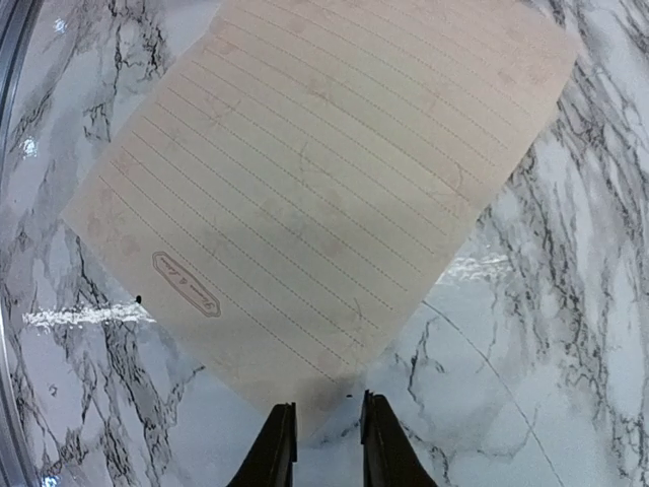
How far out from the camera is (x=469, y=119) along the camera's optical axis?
0.122 meters

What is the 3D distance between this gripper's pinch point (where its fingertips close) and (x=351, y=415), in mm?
24

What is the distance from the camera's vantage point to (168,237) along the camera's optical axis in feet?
0.408

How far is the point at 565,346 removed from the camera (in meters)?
0.109

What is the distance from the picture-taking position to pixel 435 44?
127 millimetres

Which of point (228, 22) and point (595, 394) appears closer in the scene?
point (595, 394)

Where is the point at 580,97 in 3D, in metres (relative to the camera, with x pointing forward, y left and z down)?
(0.120, -0.122, -0.066)

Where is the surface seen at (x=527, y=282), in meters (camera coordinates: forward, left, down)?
(0.113, -0.079, 0.015)

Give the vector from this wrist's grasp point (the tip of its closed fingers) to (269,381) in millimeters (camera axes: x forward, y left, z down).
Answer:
(22, 18, -2)

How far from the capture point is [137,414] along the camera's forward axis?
0.386ft

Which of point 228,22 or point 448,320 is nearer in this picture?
point 448,320

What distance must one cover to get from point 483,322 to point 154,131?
0.148 metres

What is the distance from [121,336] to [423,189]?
0.129 m

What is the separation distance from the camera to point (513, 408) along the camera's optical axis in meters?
0.108

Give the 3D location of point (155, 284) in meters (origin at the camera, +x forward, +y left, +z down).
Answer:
(0.123, 0.061, 0.016)

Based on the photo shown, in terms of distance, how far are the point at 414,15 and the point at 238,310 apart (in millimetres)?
143

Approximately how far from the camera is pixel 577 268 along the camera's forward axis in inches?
4.42

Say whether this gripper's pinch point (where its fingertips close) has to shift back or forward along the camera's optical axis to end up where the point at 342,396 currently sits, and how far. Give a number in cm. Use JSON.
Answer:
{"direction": "forward", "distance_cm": 2.0}

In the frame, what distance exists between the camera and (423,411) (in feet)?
0.364

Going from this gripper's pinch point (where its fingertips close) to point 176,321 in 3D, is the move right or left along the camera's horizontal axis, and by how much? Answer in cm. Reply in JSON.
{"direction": "left", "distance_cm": 5.3}

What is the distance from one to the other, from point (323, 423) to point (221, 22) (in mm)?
172

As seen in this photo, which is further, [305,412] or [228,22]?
[228,22]

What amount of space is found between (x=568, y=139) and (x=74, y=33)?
0.854ft

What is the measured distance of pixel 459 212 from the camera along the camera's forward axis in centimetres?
11.8
